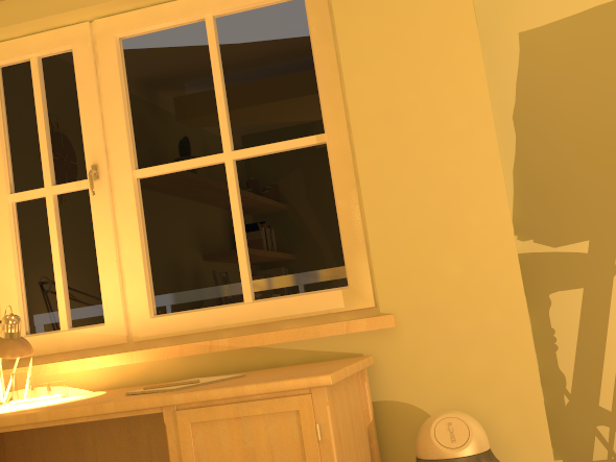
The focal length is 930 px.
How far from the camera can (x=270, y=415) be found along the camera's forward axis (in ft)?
7.87

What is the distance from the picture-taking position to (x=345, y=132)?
323cm

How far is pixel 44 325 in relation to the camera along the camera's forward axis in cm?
348

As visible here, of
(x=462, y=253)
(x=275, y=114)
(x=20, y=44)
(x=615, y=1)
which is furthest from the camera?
(x=615, y=1)

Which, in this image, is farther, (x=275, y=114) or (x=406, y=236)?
(x=275, y=114)

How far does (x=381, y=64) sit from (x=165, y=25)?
0.87 meters

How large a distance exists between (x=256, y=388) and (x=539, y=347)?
87.7 inches

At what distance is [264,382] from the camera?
2398 millimetres

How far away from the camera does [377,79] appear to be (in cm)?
308

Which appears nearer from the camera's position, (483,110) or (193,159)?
(483,110)

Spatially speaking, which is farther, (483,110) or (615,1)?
(615,1)

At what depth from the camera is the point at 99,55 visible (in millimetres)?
3457

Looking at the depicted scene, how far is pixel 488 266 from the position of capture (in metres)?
2.97

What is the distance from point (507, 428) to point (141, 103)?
1734 millimetres

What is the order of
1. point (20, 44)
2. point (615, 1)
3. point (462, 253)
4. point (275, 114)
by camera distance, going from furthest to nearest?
point (615, 1), point (20, 44), point (275, 114), point (462, 253)

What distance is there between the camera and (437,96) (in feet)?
9.96

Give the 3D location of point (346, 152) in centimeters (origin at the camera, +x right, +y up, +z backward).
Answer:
(13, 27, -322)

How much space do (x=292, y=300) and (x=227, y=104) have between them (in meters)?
0.76

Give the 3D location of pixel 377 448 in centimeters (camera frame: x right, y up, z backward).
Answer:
(22, -68, -293)

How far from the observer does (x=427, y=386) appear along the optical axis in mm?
2990

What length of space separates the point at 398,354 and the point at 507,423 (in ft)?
1.31

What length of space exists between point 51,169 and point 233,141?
73cm

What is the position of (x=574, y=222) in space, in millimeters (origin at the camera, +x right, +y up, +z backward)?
(1218, 39, -4267)
